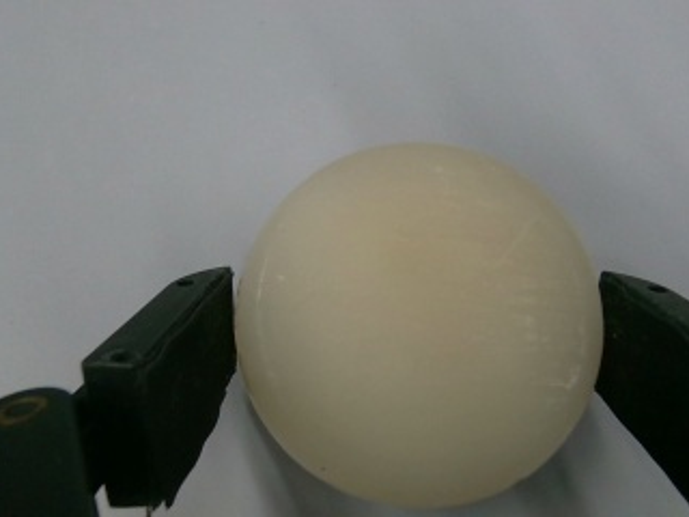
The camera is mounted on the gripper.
Identify whichever of the spot at pixel 485,95 and the spot at pixel 390,472 lies farther from the camera.
Answer:
spot at pixel 485,95
How far away from the viewer does the spot at pixel 687,313 sit? Measure in inches. Number only.
Answer:
2.7
Check whether the distance from the camera to the spot at pixel 526,309 exceeds 6 in. True or false?
Answer:
false
Give me the range from the camera to the spot at pixel 390,218. Measure in inches. Number only.
Answer:
3.0
What distance separates the spot at pixel 453,261 from the camera? Measure in inches. Number only.
Answer:
2.9
What's the range from the camera to the spot at pixel 207,334? Measure in inches. Number only.
Answer:
3.1
